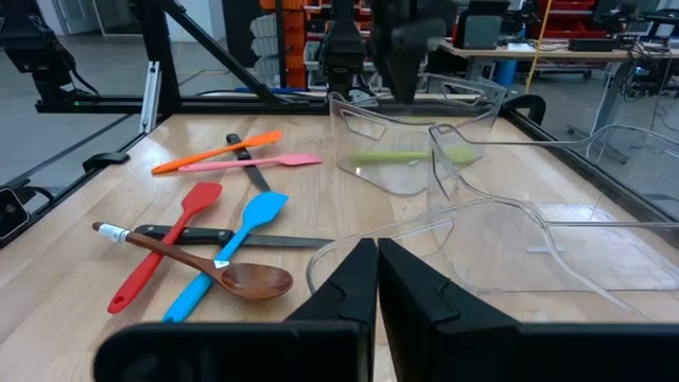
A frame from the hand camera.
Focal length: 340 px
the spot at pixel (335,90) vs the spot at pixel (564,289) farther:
the spot at pixel (335,90)
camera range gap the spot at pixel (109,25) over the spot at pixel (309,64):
259.3 cm
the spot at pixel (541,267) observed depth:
34.2 cm
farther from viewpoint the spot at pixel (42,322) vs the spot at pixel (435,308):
the spot at pixel (42,322)
